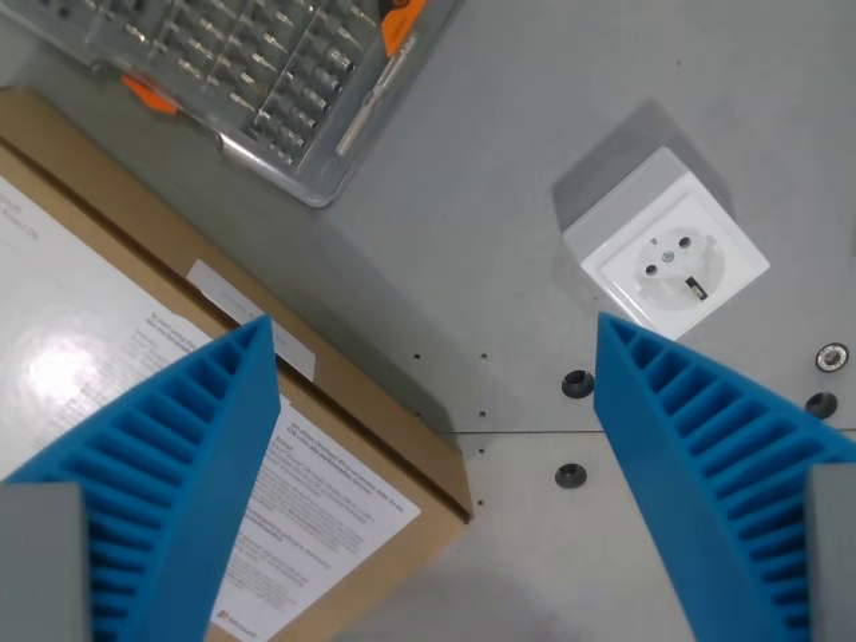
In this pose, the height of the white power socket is 5 cm.
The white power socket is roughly 6 cm across.
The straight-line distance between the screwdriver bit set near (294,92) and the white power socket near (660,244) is 18 cm.
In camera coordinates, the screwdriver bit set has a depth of 36 cm.
